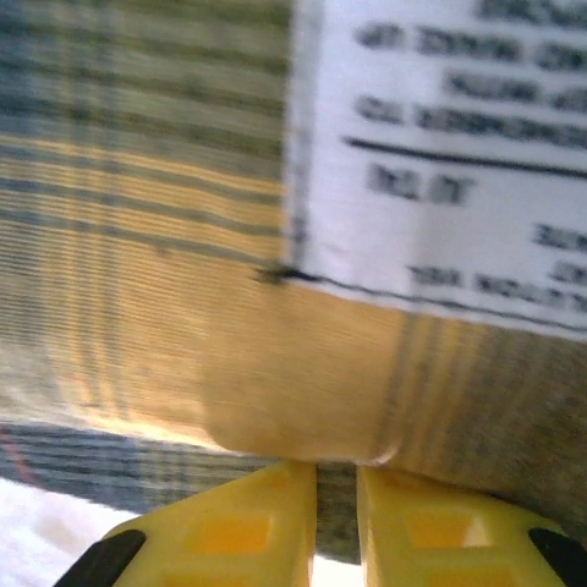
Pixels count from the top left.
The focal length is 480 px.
Left/right offset of the small printed label at pixel (509, 164) with respect to the end effector, in cm?

right by 1.7 cm

how far r the fingers from the cloth at pixel (114, 127)
In cm, please.

7.2 cm

